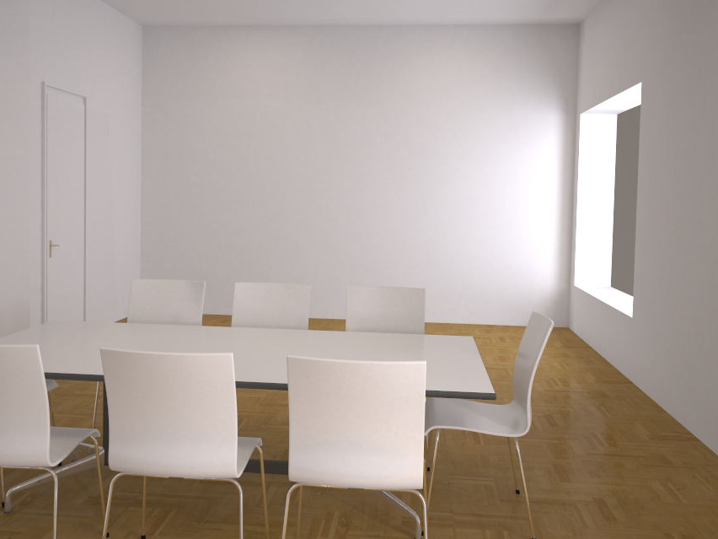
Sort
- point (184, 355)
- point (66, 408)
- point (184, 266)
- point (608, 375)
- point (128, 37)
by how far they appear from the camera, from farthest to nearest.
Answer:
point (184, 266) → point (128, 37) → point (608, 375) → point (66, 408) → point (184, 355)

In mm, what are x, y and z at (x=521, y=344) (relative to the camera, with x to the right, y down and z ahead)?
(795, 366, 3707)

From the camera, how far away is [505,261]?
8834mm

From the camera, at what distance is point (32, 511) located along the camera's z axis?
344 cm

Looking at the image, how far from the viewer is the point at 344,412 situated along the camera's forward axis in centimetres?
259

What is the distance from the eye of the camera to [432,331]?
8393 millimetres

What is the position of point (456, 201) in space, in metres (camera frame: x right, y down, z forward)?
(1.15, -0.81, 8.81)

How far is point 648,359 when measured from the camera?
5.82 m

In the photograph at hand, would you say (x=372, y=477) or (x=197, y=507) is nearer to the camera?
(x=372, y=477)

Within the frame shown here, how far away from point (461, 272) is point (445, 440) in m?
4.43

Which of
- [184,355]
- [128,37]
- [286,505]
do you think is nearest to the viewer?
[184,355]

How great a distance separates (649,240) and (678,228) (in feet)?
2.16

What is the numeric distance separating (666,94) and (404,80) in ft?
12.4

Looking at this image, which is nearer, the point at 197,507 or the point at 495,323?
the point at 197,507

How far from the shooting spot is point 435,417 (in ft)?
11.3

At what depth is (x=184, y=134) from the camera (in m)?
8.99

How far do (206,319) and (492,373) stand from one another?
378 cm

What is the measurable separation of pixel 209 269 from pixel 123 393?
21.5 ft

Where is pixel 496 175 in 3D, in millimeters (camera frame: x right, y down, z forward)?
(1612, -1106, 8745)

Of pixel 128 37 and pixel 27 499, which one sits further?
pixel 128 37

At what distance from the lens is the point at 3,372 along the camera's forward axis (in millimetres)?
2646

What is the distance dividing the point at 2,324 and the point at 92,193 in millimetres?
2249

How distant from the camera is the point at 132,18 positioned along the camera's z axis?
8548 mm
